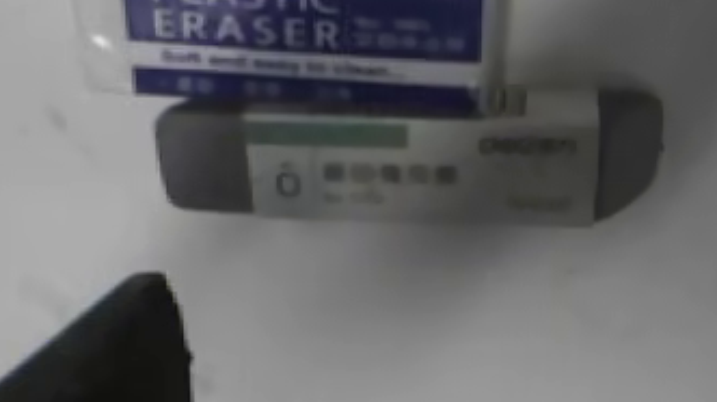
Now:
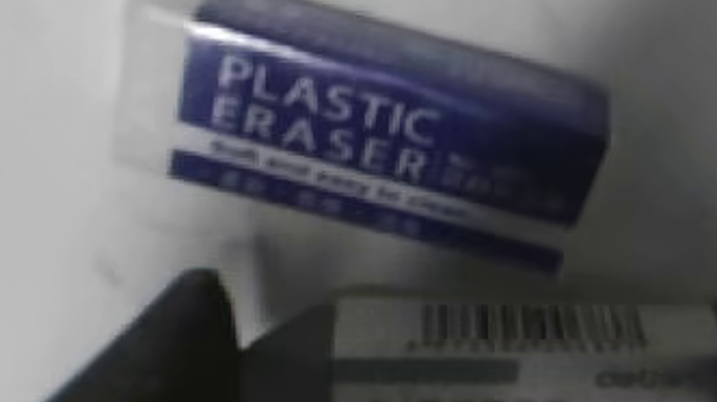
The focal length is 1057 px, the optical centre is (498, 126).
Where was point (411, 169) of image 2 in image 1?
[328, 39]
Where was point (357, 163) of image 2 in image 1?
[282, 44]
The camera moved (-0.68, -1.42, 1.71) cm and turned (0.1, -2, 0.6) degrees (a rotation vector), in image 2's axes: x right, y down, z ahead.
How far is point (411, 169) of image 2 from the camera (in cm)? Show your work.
Match in image 1: (328, 39)
Lens distortion: small
Corrected for the turn = (328, 39) rotated by (-0.1, 2, -0.6) degrees = (365, 43)
Parallax in y = 43 − 169 = -126 px
Pixels from centre = 43 − 126 = -83 px
Depth = (focal length × move down − pixels from centre × move ahead) ÷ parallax = (1057 × (-1.42) − (-83) × 1.71) ÷ (-126) = (-1500.94 − (-141.93)) ÷ (-126) = -1359.01 ÷ (-126) = 10.8 cm
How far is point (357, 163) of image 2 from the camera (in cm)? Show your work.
Match in image 1: (282, 44)
Lens distortion: small
Corrected for the turn = (282, 44) rotated by (-0.1, 2, -0.6) degrees = (319, 48)
Parallax in y = 48 − 163 = -115 px
Pixels from centre = 48 − 126 = -78 px
Depth = (focal length × move down − pixels from centre × move ahead) ÷ parallax = (1057 × (-1.42) − (-78) × 1.71) ÷ (-115) = (-1500.94 − (-133.38)) ÷ (-115) = -1367.56 ÷ (-115) = 11.9 cm
